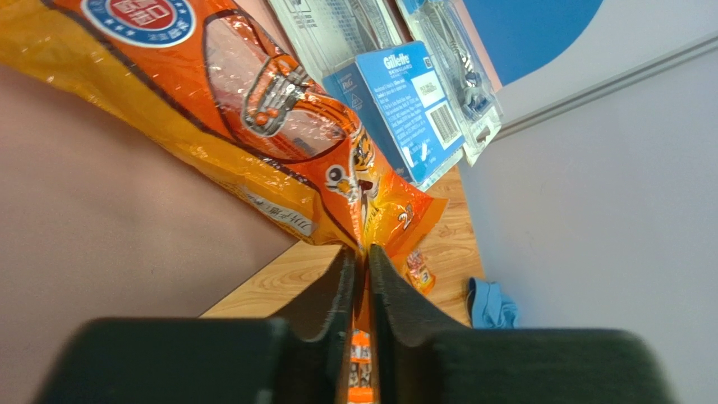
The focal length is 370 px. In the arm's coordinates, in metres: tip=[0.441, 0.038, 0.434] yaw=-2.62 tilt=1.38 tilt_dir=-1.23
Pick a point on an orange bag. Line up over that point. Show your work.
Orange bag: pixel (253, 109)
Going straight down, the gripper lands at: (362, 251)
Offset right in the picture ~ -0.059 m
Offset up in the picture ~ 0.033 m
Picture right, in the arm's axes = (cos(yaw), sin(yaw)) = (cos(-2.62), sin(-2.62)) = (-0.867, -0.498)
Picture up, in the arm's axes = (-sin(yaw), cos(yaw)) = (0.498, -0.867)
Move = offset right * picture right + offset up * picture up = -0.059 * (-0.867, -0.498) + 0.033 * (0.498, -0.867) = (0.068, 0.001) m
Goal = tip + move = (0.441, 0.038) + (0.068, 0.001) = (0.509, 0.039) m
Length of the move = sqrt(0.068**2 + 0.001**2) = 0.068 m
Lined up before the move (within 0.02 m)? 0.068 >= 0.02, so no
